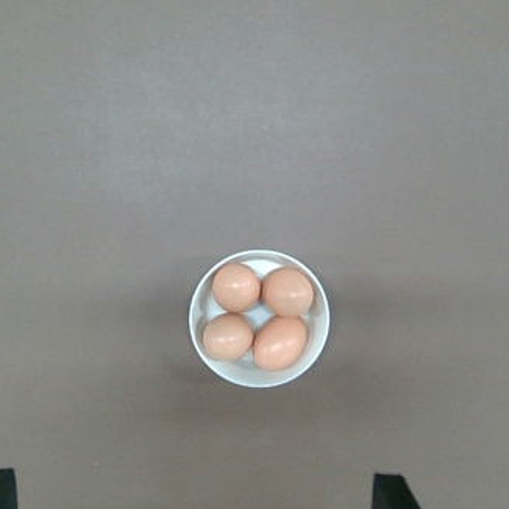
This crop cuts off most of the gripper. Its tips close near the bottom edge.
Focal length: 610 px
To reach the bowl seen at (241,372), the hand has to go right.
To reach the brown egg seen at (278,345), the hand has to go right.
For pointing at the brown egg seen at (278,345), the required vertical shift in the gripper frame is down.
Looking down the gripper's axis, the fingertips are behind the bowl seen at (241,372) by 36.0 centimetres.
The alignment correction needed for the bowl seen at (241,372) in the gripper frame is 1.5 centimetres right and 7.5 centimetres down.
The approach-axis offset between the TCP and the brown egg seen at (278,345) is 34.6 centimetres.
